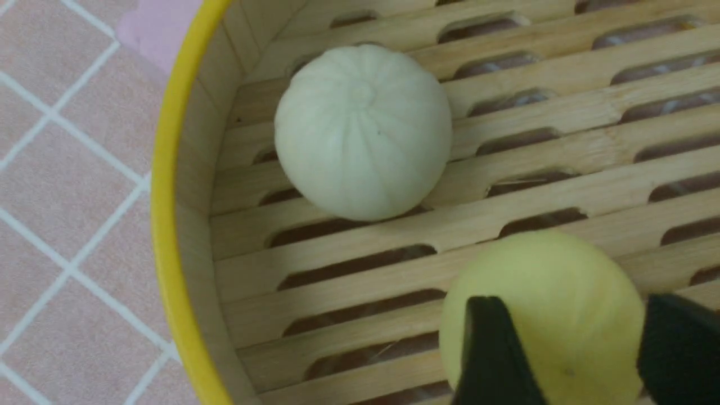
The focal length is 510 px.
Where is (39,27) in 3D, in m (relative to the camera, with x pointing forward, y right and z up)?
(0.247, -0.160, 0.089)

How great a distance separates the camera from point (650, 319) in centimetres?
10.3

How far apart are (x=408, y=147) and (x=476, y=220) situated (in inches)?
1.61

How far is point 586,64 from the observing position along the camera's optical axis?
7.39 inches

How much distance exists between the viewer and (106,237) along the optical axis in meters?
0.217

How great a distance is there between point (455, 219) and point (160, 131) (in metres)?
0.100

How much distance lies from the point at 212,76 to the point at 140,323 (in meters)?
0.104

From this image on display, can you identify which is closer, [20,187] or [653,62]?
[653,62]

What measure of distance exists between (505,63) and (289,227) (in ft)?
0.337

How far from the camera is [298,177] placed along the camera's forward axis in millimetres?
150

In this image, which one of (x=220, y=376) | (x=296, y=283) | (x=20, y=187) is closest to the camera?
(x=220, y=376)

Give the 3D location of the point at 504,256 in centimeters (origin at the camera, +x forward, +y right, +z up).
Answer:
(12.9, 3.4, -1.1)

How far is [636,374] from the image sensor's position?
12.2cm

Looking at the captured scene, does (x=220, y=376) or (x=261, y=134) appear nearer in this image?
(x=220, y=376)

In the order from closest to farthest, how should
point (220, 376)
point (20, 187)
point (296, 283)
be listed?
point (220, 376)
point (296, 283)
point (20, 187)

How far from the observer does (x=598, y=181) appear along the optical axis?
0.176 meters

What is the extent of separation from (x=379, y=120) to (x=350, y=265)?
54mm

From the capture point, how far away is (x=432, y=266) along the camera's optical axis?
0.564ft

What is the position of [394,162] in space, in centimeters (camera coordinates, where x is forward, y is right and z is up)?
(15.1, 0.7, 1.5)

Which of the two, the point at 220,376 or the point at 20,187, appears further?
the point at 20,187

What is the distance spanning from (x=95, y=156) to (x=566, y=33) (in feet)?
0.668

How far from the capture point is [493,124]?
0.607 feet

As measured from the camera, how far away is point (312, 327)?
0.568ft
